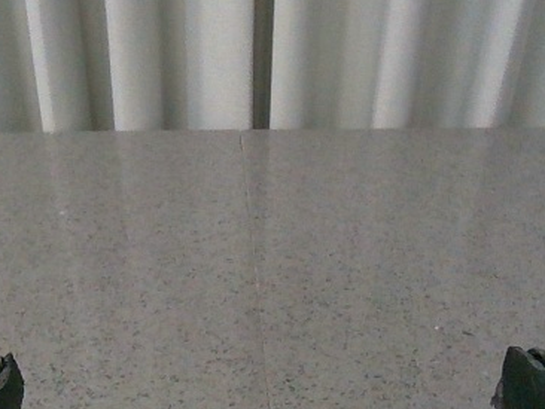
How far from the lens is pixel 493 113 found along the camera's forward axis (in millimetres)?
714

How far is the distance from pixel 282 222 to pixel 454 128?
306 millimetres

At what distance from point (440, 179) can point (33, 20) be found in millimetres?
443

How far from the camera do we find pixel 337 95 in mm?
705

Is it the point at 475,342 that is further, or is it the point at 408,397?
the point at 475,342

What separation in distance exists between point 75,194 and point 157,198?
0.246 ft

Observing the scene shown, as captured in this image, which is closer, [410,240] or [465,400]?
[465,400]

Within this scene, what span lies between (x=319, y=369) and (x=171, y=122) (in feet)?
1.468

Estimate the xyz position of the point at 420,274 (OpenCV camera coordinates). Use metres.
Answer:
(0.102, 0.049, 0.427)

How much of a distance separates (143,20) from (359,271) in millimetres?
377

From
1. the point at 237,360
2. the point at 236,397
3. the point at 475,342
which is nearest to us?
the point at 236,397

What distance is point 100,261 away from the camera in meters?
0.420

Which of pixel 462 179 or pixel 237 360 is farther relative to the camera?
pixel 462 179

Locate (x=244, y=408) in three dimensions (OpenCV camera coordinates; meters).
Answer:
(-0.014, 0.106, 0.304)

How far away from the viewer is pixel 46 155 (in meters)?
0.586

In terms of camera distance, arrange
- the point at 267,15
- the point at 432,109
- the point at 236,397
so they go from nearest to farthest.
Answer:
the point at 236,397
the point at 267,15
the point at 432,109

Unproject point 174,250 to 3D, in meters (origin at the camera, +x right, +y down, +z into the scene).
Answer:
(-0.073, 0.035, 0.438)

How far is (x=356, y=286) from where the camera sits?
0.409 meters

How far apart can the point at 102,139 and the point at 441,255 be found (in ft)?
1.224

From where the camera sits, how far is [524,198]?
54.3cm

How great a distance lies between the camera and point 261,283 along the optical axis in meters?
0.406

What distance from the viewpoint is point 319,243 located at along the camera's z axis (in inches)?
18.02

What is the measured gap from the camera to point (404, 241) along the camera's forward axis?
0.466 metres
